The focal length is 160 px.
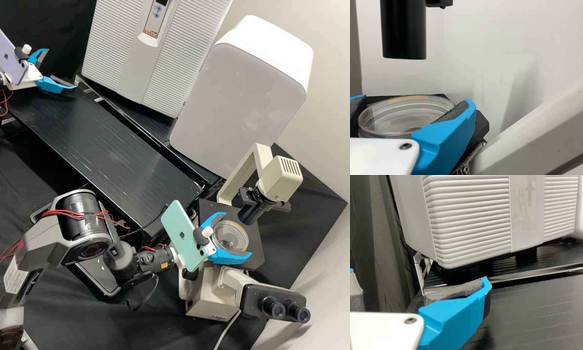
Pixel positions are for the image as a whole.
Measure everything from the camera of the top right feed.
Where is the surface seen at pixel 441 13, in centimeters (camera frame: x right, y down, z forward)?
(-14.4, -42.9, 95.7)

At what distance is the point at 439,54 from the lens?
1.014 metres

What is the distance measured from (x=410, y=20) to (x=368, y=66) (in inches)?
34.69

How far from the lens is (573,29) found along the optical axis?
23.6 centimetres

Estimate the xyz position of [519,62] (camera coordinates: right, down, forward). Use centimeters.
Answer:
(11.3, -5.2, 34.9)

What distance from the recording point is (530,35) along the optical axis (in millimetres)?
316

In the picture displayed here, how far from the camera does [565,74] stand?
25.1 centimetres

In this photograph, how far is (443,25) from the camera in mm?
979

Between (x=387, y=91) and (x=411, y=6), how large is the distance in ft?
2.987

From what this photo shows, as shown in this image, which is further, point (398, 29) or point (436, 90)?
point (436, 90)

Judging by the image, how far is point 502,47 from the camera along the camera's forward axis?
40.6 centimetres

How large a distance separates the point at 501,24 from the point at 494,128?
277 mm

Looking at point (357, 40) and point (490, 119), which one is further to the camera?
point (490, 119)

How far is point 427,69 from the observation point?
1013 millimetres

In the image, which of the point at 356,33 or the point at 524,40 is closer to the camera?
the point at 356,33

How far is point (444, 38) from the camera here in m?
0.975

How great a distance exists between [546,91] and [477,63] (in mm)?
300
